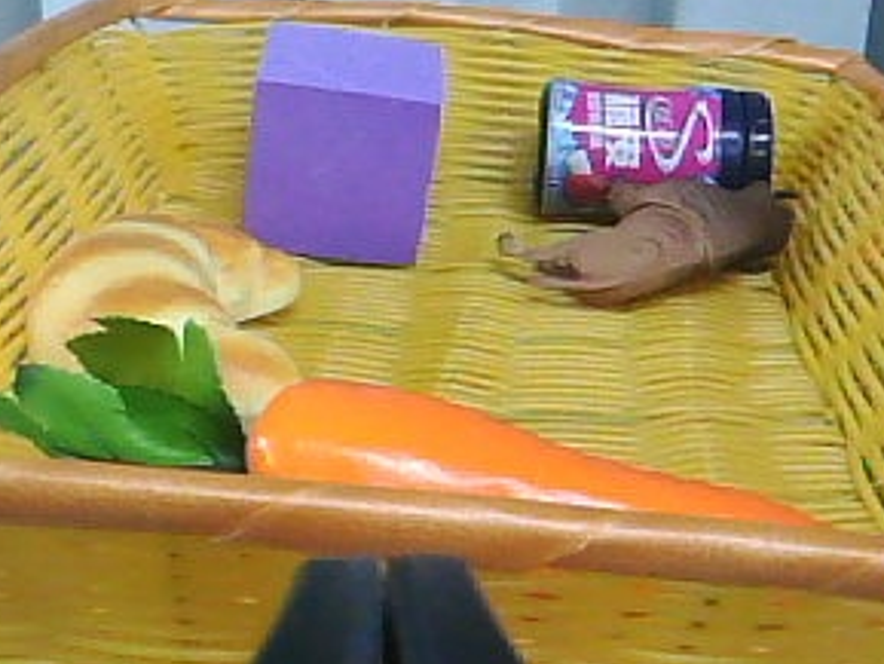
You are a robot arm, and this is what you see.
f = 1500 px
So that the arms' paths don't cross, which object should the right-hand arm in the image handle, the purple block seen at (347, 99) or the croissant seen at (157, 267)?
the purple block
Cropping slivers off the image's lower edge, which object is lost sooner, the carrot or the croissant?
the carrot
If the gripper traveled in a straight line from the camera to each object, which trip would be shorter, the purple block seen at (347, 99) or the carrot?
the carrot
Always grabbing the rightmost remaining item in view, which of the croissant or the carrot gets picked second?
the croissant
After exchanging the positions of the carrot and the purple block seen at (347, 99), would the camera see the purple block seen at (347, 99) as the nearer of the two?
yes
